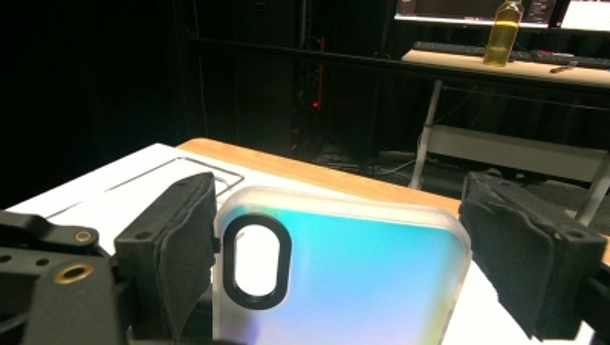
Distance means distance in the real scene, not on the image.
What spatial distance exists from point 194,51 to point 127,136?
0.422 metres

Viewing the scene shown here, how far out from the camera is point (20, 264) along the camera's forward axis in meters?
0.105

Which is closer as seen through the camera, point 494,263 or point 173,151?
point 494,263

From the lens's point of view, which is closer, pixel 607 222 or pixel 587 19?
pixel 587 19

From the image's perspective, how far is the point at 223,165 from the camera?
1.749 feet

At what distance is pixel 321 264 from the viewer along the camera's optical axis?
8.6 centimetres

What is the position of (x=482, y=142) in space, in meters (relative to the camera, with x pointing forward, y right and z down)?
(1.600, 0.862, -0.145)

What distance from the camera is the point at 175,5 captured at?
1185 millimetres

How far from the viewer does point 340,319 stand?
3.59 inches

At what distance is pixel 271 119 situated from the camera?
1624mm

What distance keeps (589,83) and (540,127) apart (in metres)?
0.808

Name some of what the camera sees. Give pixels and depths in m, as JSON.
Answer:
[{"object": "phone case", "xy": [344, 286], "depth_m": 0.088}]

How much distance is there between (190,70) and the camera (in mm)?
1317

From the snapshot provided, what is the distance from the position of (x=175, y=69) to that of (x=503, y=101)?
61.82 inches

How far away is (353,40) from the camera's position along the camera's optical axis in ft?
5.542

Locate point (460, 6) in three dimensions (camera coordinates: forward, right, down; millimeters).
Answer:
(1382, 658, -701)

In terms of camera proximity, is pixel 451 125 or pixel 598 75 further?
pixel 451 125

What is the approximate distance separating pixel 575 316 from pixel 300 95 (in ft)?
6.104
